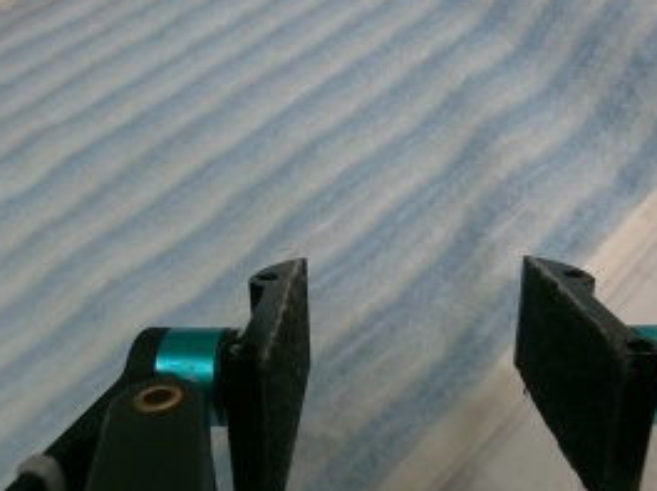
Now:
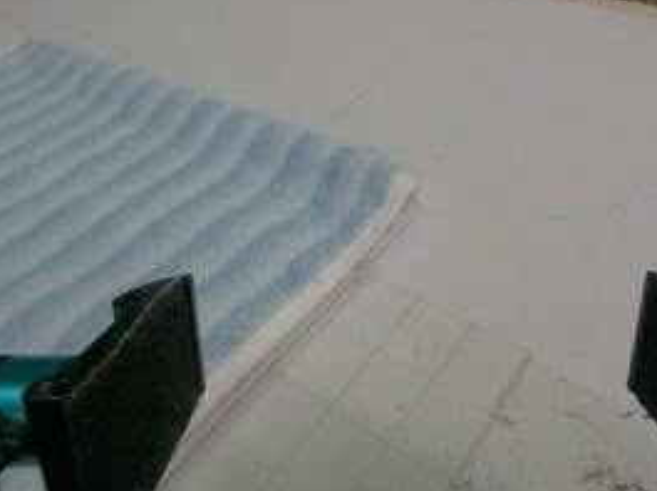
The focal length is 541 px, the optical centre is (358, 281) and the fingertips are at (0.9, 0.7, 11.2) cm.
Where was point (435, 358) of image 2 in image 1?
out of view
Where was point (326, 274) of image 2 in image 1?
out of view
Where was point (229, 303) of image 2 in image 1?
[567, 200]
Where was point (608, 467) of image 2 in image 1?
out of view
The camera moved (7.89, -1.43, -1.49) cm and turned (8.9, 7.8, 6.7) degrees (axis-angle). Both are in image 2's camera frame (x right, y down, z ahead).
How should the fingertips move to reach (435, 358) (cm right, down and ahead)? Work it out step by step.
Match in image 1: out of view, so can't triangulate
Depth ≈ 16.2 cm
Right of the camera = (x − centre x) × depth ÷ focal length = (435 − 358) × 16.2 ÷ 541 = 2.3 cm
Down from the camera = (y − centre y) × depth ÷ focal length = (358 − 281) × 16.2 ÷ 541 = 2.3 cm
From the fingertips = (right, down, depth) − fingertips = (2.3, 2.3, 16.2) − (0.9, 0.7, 11.2) = (1.4, 1.6, 5.0) cm
If I closed now, would that point be between the fingertips? no
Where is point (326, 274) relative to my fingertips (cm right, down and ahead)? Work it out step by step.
Match in image 1: out of view, so can't triangulate
Depth ≈ 18.6 cm
Right of the camera = (x − centre x) × depth ÷ focal length = (326 − 358) × 18.6 ÷ 541 = -1.1 cm
Down from the camera = (y − centre y) × depth ÷ focal length = (274 − 281) × 18.6 ÷ 541 = -0.2 cm
From the fingertips = (right, down, depth) − fingertips = (-1.1, -0.2, 18.6) − (0.9, 0.7, 11.2) = (-2.0, -0.9, 7.4) cm
If I closed now, would that point be between the fingertips? no
